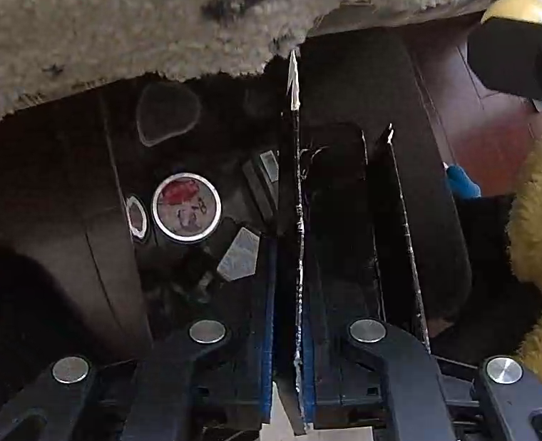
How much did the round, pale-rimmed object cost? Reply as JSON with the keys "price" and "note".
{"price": null, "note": "The photo can't show what it cost."}

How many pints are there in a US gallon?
8 pints

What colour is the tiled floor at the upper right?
Reddish brown

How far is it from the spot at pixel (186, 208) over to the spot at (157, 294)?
8.8 cm

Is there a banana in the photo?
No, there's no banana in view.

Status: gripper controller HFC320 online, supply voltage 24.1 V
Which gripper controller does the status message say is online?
HFC320

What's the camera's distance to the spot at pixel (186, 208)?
41.1 cm

